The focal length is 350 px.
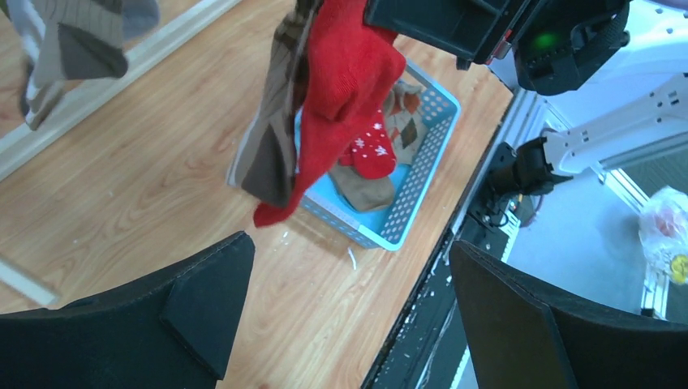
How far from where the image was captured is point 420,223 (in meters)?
0.596

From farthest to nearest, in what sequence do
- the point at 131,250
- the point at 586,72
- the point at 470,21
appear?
the point at 131,250 > the point at 586,72 > the point at 470,21

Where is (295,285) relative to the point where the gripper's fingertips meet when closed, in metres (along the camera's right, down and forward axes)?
(-0.074, 0.102, 0.333)

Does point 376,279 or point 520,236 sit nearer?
point 376,279

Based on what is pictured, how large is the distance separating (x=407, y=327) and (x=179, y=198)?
0.377 m

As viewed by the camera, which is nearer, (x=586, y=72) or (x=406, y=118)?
(x=586, y=72)

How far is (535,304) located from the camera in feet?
0.261

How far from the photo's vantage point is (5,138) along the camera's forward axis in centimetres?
35.4

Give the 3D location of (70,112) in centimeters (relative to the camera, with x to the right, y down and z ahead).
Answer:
(-33.5, -10.3, 41.4)

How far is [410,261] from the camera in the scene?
56.9cm

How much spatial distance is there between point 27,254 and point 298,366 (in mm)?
333

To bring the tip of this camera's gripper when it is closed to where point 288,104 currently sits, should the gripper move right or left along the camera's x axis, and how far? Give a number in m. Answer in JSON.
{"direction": "left", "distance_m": 0.026}

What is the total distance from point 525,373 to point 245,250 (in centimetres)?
10.5

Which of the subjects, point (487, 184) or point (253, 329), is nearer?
point (253, 329)

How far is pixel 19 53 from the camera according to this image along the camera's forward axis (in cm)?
41.7

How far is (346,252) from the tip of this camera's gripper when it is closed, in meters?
0.383

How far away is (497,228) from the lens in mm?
661

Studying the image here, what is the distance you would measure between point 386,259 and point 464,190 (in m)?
0.223

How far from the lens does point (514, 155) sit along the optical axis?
72.4 cm

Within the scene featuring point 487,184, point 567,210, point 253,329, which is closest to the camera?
point 253,329

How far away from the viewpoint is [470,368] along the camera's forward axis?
55.9 centimetres

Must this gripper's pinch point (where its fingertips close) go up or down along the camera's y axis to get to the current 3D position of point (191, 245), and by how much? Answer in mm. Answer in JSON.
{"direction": "down", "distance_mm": 42}

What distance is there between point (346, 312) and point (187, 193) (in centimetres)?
27.1

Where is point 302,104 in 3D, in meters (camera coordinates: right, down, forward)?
(-0.021, -0.041, 0.155)

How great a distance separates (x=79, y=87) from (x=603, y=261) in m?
0.995

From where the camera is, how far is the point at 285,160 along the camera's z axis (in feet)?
0.519

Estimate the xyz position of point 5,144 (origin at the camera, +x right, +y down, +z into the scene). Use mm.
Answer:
(-352, -55, 354)
